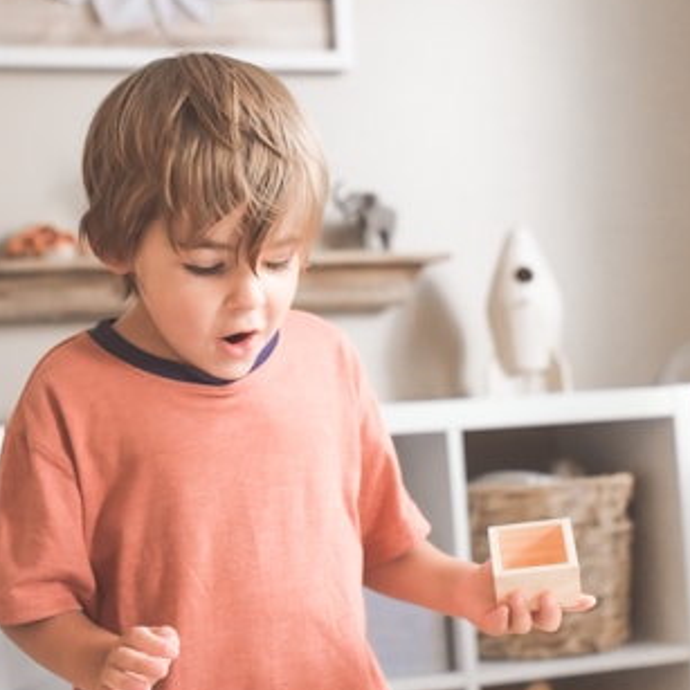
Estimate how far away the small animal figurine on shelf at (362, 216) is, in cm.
250.8
